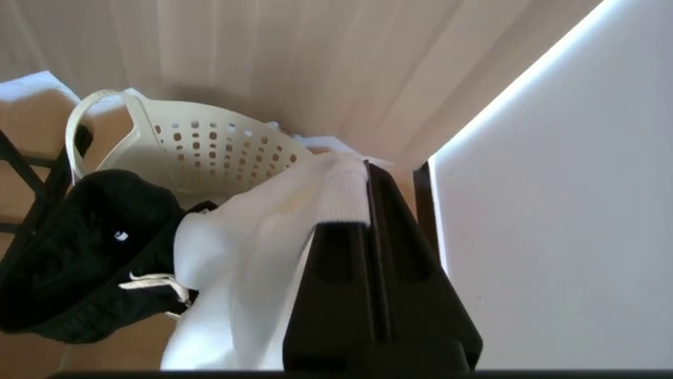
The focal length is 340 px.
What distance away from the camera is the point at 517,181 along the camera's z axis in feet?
2.451

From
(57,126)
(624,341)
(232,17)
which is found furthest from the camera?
(57,126)

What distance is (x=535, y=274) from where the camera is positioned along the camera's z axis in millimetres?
660

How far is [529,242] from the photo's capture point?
2.253 ft

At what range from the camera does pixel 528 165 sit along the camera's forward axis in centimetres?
72.7

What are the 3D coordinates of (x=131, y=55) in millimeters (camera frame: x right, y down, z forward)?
(-497, -327, 824)

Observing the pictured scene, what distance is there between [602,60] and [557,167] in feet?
0.666

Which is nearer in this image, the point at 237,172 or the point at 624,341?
the point at 624,341

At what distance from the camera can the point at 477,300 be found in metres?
0.793

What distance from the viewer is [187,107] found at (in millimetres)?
630

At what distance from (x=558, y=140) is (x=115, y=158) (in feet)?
2.676

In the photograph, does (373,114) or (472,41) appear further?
(373,114)

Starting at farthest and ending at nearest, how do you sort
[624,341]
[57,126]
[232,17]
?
1. [57,126]
2. [232,17]
3. [624,341]

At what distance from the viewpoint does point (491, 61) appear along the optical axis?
0.754m

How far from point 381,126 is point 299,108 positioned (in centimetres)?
23.9

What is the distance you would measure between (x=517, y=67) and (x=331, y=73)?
1.373 ft

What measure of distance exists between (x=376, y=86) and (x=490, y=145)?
0.319 metres

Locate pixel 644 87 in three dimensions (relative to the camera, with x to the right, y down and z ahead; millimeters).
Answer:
(490, -161, 538)

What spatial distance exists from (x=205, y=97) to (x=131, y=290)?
625 mm

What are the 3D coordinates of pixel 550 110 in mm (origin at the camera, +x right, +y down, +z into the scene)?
(443, -164, 700)

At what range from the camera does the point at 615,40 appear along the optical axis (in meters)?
0.595

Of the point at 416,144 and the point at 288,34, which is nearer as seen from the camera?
the point at 288,34

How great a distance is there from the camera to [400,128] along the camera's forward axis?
3.215 ft
